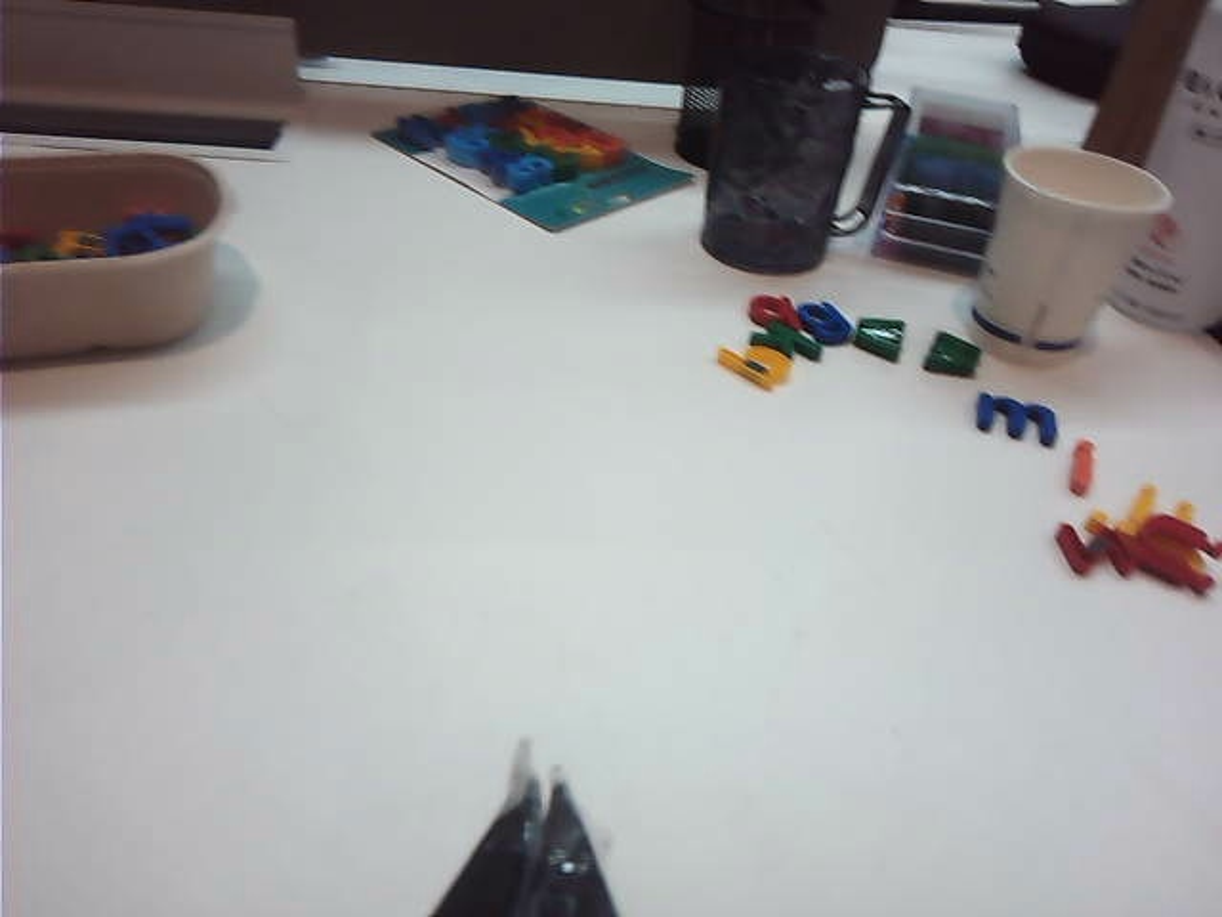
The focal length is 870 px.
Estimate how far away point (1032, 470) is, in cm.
35.8
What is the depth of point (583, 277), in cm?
45.0
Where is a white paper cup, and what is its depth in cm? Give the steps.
Location: (1060, 245)
Endpoints: (1049, 354), (1093, 154)
Span in the image = √((1093 − 1049)² + (354 − 154)²) = 205 px
Real span ≈ 9.6 cm
Depth = focal length × real span ÷ span in the image = 870 × 9.6 ÷ 205 = 40.7 cm
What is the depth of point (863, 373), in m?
0.405
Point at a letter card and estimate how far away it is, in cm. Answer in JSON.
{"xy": [526, 153], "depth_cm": 54.4}
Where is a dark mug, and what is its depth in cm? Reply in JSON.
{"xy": [785, 170], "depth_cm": 43.9}
